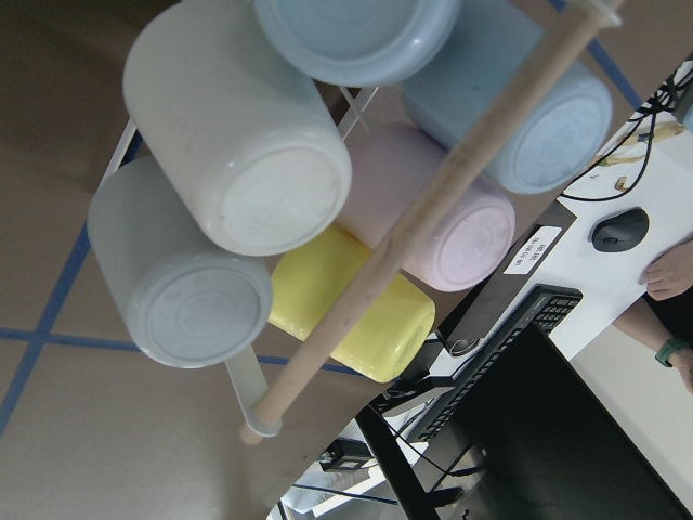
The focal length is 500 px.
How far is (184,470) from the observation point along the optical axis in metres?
0.581

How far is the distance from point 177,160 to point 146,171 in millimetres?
52

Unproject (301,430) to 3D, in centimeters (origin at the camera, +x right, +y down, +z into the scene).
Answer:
(-5.9, 21.8, 63.4)

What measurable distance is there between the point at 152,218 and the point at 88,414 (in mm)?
339

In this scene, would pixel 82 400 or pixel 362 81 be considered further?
pixel 82 400

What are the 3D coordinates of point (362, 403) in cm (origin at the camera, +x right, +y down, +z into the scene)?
(1.9, 18.9, 65.2)

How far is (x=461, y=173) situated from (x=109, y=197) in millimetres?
146

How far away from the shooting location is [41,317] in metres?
0.361

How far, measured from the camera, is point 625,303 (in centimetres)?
107.0

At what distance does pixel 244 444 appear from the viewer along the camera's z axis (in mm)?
598

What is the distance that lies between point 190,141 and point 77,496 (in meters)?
0.522

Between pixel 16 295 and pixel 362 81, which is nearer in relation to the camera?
pixel 362 81

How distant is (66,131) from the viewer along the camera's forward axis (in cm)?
28.4

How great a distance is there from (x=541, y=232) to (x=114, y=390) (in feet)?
1.669

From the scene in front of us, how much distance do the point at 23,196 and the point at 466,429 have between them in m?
0.606

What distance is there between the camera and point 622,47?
419 mm

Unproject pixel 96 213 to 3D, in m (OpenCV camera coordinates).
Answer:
(-0.108, -0.019, 0.215)

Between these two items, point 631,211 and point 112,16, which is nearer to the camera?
point 112,16

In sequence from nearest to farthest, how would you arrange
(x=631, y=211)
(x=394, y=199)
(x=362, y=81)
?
1. (x=362, y=81)
2. (x=394, y=199)
3. (x=631, y=211)

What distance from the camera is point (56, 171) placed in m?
0.297

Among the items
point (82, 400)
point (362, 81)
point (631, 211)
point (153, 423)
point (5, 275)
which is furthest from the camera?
point (631, 211)

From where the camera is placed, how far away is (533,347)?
0.619 metres

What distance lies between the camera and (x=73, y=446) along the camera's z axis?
1.544 feet
